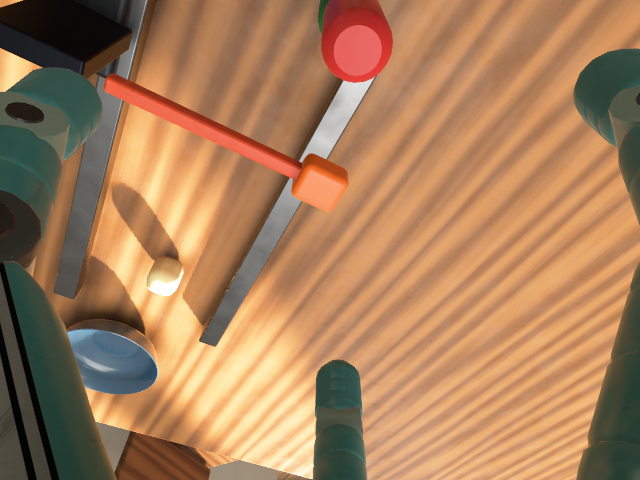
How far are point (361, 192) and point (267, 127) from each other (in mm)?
167

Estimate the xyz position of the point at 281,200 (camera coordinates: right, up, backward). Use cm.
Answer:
(-5.5, 5.6, -62.6)

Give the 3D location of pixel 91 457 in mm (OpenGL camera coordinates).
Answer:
(-27, -26, -53)

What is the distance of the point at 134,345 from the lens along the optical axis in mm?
877

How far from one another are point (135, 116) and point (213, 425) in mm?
779

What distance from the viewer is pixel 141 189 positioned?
26.05 inches

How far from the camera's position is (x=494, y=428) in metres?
1.042

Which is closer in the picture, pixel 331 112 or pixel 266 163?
pixel 266 163

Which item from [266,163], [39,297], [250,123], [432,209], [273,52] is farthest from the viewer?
[432,209]

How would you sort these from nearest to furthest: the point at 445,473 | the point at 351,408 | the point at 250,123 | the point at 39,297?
the point at 39,297
the point at 351,408
the point at 250,123
the point at 445,473

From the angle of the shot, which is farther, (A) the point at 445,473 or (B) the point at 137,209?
(A) the point at 445,473

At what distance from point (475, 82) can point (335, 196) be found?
0.849 ft

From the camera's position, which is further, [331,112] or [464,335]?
[464,335]

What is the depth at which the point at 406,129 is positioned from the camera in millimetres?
593

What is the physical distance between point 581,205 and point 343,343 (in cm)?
47.8

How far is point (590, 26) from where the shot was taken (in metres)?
0.510

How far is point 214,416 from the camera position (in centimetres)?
104.2

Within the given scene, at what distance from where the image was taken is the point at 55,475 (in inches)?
1.89

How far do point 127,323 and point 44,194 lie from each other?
2.781 feet

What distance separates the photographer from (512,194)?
65.0 cm

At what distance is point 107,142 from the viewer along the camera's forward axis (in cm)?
57.8

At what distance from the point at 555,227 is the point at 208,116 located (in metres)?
0.545

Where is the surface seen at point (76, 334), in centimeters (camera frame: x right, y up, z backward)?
(-46.9, -18.2, -84.6)
